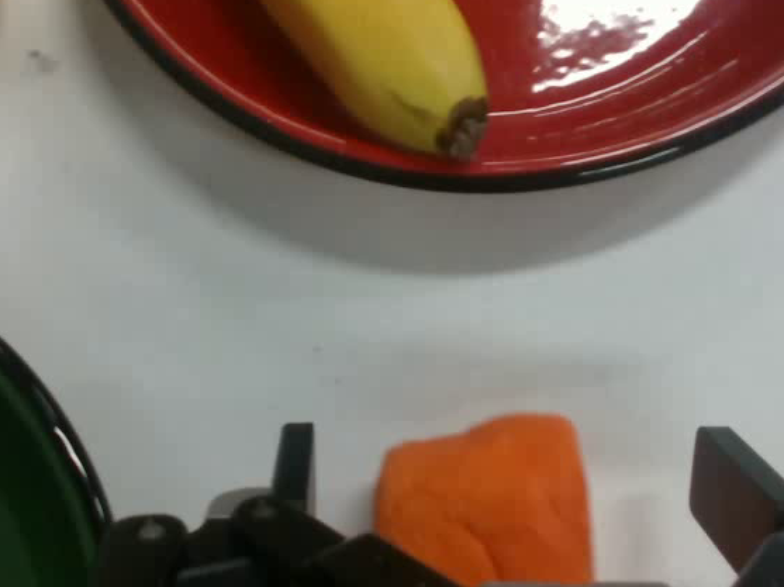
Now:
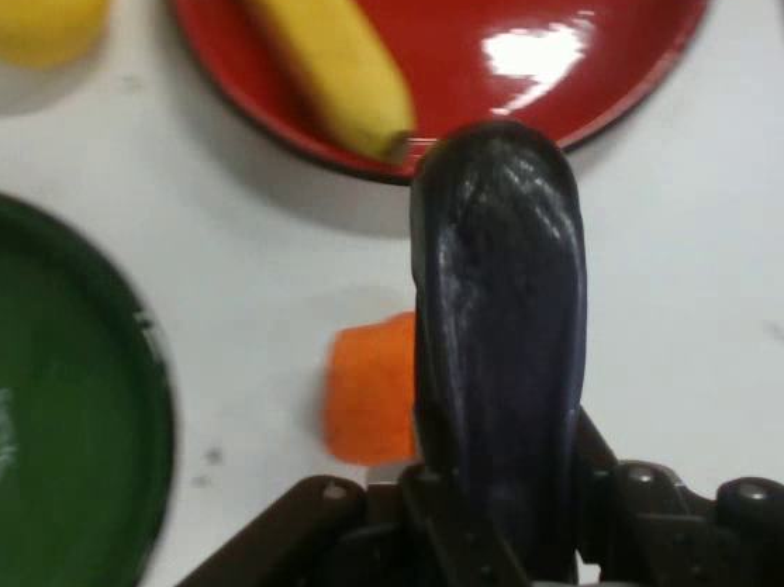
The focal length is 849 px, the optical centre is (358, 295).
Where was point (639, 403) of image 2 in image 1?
out of view
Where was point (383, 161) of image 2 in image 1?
[441, 153]
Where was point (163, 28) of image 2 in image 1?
out of view
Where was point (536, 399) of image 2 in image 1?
out of view
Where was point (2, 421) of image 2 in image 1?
out of view
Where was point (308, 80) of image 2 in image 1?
[306, 29]
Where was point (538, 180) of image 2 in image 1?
out of view
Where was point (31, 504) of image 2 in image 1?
out of view
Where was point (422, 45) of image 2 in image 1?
out of view
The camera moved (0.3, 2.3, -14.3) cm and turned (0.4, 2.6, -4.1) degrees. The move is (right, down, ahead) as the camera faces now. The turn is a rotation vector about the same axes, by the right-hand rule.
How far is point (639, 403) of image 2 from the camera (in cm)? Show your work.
Same point in image 1: out of view, so can't triangulate
Estimated depth ≈ 36.3 cm
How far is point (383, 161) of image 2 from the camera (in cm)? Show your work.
Same point in image 1: (441, 153)
Lens distortion: small
Corrected for the turn = (441, 153) rotated by (-0.4, -2.6, 4.1) degrees = (412, 164)
Shift in x = 412 - 383 = 29 px
Pixels from centre = 412 - 358 = 54 px
Depth = (focal length · move right - pixels from centre · move ahead) / shift = (849 · 0.3 - 54 · (-14.3)) / 29 = (254.7 - (-772.2)) / 29 = 1026.9 / 29 = 35.4 cm
